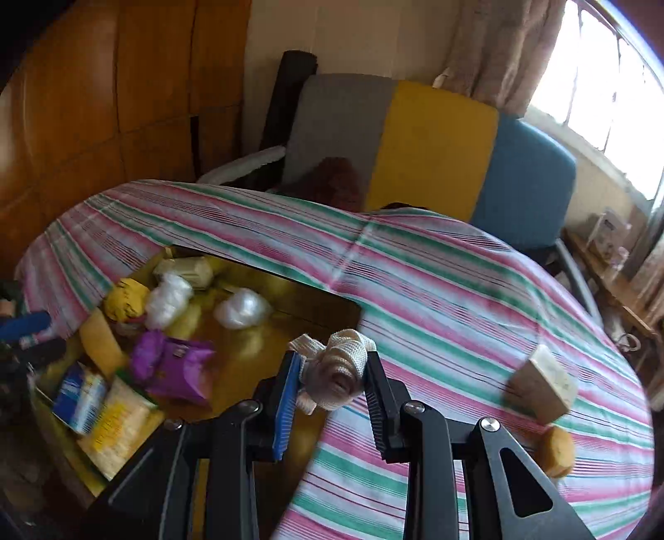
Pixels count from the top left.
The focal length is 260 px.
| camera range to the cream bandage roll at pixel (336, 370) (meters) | 0.106 |
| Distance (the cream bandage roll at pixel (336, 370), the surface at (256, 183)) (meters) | 1.113 |
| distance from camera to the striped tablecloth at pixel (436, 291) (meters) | 0.357 |
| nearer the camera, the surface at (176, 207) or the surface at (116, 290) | surface at (116, 290) |
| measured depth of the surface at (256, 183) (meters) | 1.036 |
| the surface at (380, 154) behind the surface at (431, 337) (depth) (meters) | 0.496 |
